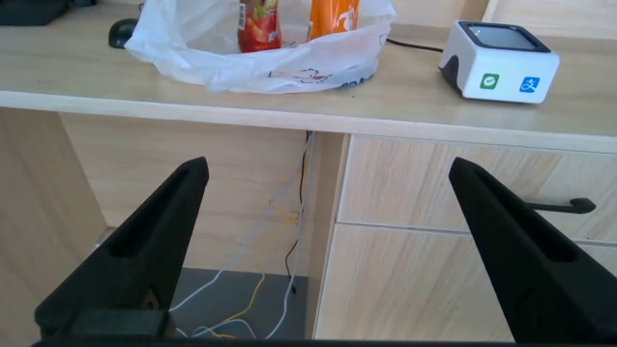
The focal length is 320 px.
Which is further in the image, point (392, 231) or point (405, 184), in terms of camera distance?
point (392, 231)

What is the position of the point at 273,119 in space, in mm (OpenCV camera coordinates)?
(-35, -55, 331)

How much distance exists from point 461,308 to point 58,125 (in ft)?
3.591

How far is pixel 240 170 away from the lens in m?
0.973

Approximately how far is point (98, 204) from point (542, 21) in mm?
1378

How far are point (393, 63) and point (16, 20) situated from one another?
618 millimetres

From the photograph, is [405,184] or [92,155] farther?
[92,155]

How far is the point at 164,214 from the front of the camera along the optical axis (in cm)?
9.6

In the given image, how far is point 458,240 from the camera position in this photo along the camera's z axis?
43.1 centimetres

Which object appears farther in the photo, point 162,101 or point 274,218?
point 274,218

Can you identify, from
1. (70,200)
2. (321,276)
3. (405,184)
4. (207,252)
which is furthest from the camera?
(207,252)

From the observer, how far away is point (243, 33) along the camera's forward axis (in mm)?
458

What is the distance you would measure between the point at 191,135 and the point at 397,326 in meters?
0.709

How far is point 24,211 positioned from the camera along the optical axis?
834 millimetres

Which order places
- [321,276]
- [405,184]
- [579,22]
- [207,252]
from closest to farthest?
[405,184] → [321,276] → [579,22] → [207,252]

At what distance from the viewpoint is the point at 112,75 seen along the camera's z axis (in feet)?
1.263

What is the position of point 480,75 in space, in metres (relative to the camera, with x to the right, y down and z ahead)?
(0.199, -0.112, 0.370)

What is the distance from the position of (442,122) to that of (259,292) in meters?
1.049

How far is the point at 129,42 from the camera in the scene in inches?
11.75

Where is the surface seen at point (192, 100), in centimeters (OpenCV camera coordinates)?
(-12.1, -7.7, 34.0)

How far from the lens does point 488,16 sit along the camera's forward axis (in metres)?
0.631

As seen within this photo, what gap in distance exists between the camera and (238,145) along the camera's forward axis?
918 millimetres

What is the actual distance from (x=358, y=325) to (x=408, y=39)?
21.57 inches
